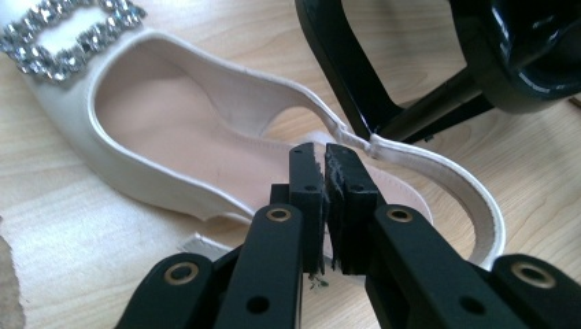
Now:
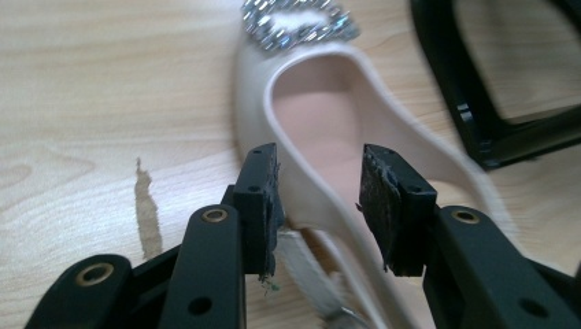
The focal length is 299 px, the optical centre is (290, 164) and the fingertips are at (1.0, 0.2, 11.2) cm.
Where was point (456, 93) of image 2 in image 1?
[347, 85]
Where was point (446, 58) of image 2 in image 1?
[333, 51]
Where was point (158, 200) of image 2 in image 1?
[12, 239]
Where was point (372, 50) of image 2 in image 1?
[257, 51]
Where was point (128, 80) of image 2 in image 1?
out of view
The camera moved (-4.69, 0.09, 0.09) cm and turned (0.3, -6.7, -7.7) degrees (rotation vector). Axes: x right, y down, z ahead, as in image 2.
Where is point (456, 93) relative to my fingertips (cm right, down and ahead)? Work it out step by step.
Same point in image 1: (347, 85)
Lens distortion: small
With the camera's turn undone = (347, 85) rotated by (-0.3, 6.7, 7.7) degrees = (394, 95)
Shift in x = 394 - 456 = -62 px
Pixels from centre = 394 - 290 = 104 px
Depth = (focal length * move right - pixels from centre * move ahead) / shift = (299 * (-4.69) - 104 * 0.09) / (-62) = (-1402.31 - 9.36) / (-62) = -1411.67 / (-62) = 22.8 cm
Right of the camera: about 12.9 cm
Down from the camera: about -5.4 cm
Offset = (right, down, depth) - fingertips = (12.9, -5.4, 22.8) - (1.0, 0.2, 11.2) = (11.9, -5.6, 11.6) cm
Would closing now pinch that exact spot? no
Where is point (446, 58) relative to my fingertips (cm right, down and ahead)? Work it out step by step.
Same point in image 1: (333, 51)
Lens distortion: small
With the camera's turn undone = (333, 51) rotated by (-0.3, 6.7, 7.7) degrees = (384, 59)
Shift in x = 384 - 446 = -62 px
Pixels from centre = 384 - 290 = 94 px
Depth = (focal length * move right - pixels from centre * move ahead) / shift = (299 * (-4.69) - 94 * 0.09) / (-62) = (-1402.31 - 8.46) / (-62) = -1410.77 / (-62) = 22.8 cm
Right of the camera: about 12.0 cm
Down from the camera: about -8.2 cm
Offset = (right, down, depth) - fingertips = (12.0, -8.2, 22.8) - (1.0, 0.2, 11.2) = (11.0, -8.4, 11.6) cm
Would closing now pinch that exact spot? no
